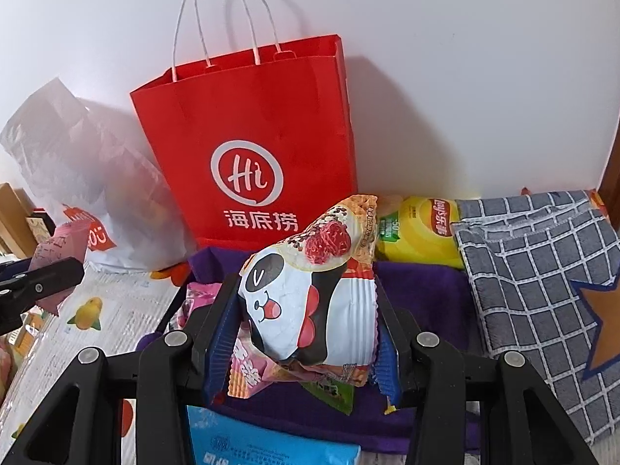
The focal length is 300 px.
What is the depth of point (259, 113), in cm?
26.8
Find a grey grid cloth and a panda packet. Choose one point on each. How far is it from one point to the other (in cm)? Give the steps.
Grey grid cloth: pixel (523, 247), depth ≈ 30.5 cm
Panda packet: pixel (308, 290), depth ≈ 8.9 cm
Difference in the image plane ≈ 27.8 cm
Depth difference = 30.5 - 8.9 = 21.6 cm
Distance = √(difference in the image plane² + depth difference²) = √(27.8² + 21.6²) = 35.2 cm
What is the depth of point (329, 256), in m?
0.095
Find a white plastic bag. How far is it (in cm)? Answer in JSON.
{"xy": [76, 166], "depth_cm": 29.8}
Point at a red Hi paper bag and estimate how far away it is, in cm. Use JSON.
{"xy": [250, 135], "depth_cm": 28.6}
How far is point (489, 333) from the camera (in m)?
0.226
